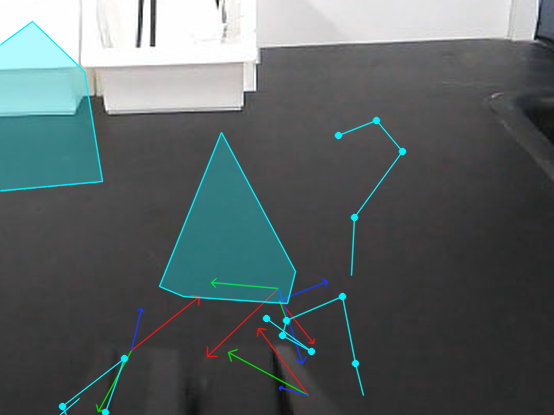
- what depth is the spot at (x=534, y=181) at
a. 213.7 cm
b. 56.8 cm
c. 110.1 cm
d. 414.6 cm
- b.
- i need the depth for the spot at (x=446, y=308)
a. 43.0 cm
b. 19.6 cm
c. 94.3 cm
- a.
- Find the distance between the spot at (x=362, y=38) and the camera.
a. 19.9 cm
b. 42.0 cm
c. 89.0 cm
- c.
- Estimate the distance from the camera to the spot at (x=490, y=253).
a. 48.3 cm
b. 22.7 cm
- a.
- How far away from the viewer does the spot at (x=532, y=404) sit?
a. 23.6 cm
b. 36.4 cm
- b.
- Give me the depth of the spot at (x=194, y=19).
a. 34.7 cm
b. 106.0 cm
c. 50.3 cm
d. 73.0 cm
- d.
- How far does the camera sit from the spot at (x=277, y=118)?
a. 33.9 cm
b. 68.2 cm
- b.
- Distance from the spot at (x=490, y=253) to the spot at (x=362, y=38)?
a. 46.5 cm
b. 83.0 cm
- a.
